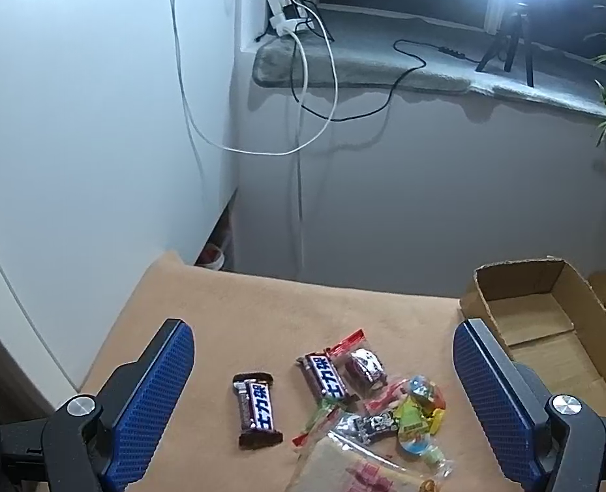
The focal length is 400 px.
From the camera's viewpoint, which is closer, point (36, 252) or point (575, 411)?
point (575, 411)

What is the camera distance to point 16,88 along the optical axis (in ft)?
0.745

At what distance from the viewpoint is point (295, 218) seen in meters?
0.943

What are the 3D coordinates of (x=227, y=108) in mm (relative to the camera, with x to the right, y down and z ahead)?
(-150, -266, 740)

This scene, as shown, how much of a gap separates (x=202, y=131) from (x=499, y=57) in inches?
27.96

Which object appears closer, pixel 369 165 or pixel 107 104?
pixel 107 104

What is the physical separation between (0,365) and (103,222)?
7.48 inches

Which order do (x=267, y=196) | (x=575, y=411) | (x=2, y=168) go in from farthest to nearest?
(x=267, y=196) → (x=2, y=168) → (x=575, y=411)

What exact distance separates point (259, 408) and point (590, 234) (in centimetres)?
91.7

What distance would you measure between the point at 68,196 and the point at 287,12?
0.702 m

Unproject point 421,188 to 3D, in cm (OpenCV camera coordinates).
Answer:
(25.7, -12.3, 83.7)

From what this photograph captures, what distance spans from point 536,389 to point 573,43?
1614mm

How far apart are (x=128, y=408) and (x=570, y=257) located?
3.556ft

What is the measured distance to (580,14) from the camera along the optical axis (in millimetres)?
1031

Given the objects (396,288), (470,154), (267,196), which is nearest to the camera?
(470,154)

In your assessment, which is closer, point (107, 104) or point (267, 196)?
point (107, 104)

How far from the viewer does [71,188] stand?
32.8 centimetres

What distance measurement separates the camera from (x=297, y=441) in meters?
0.335

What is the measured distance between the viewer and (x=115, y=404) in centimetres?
8.1

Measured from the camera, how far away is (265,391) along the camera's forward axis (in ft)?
1.209

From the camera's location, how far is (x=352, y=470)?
0.902ft

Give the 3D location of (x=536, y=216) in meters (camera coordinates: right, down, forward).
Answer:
(0.547, -0.062, 0.822)

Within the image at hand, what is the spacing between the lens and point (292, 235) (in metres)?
0.976
